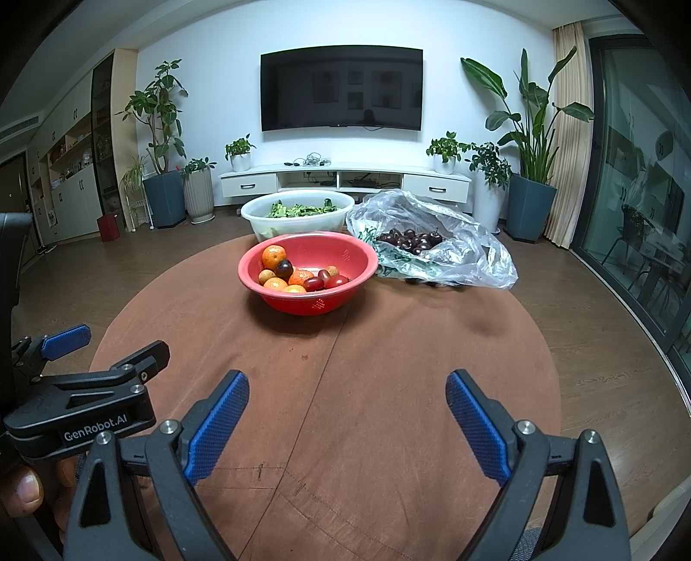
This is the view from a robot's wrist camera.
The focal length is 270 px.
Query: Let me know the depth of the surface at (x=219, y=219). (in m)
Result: About 2.164 meters from the camera.
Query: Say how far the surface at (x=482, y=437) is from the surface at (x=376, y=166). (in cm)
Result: Estimated: 213.6 centimeters.
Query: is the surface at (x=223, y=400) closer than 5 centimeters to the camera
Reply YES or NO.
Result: NO
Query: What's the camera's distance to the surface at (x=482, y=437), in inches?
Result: Depth: 2.9 inches.
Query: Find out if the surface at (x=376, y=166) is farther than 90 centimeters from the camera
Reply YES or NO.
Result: YES
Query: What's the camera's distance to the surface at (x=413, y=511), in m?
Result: Close to 0.150 meters.
